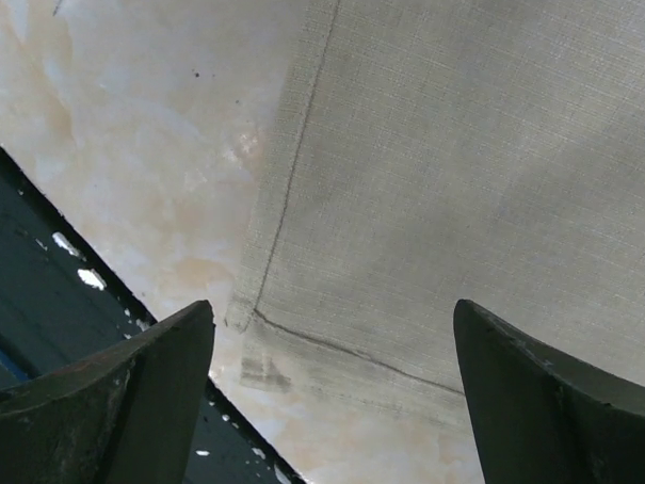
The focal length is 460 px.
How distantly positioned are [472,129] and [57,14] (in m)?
0.146

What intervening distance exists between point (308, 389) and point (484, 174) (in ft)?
0.380

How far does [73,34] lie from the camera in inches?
6.28

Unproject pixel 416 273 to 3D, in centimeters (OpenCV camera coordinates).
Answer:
(3.7, 1.2, 17.7)

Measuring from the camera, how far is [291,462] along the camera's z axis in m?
0.216

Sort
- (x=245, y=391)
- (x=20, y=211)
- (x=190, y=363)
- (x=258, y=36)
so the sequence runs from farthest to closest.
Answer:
(x=245, y=391)
(x=20, y=211)
(x=258, y=36)
(x=190, y=363)

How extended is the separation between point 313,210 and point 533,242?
3.26 inches

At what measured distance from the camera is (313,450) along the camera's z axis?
21.2cm

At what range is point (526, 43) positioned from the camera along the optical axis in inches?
5.73

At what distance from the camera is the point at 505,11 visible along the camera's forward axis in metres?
0.143

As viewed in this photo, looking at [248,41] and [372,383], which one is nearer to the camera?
[248,41]

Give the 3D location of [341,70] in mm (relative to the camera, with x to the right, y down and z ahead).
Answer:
(7, -57, 155)

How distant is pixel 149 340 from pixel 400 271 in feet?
0.332

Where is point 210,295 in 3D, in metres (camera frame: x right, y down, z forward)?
(-0.045, 0.022, 0.189)

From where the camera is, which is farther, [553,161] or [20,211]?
[20,211]

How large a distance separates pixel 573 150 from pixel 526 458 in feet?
0.363

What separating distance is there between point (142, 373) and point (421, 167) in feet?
0.370

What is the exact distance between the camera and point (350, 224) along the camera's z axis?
17.3 cm

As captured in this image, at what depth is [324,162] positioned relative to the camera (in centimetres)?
16.6

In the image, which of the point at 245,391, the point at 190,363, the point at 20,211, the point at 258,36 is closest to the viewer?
the point at 190,363

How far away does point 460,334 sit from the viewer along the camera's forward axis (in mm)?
138

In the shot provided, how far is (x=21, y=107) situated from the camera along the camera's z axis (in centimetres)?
17.0

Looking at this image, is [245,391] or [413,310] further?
[245,391]
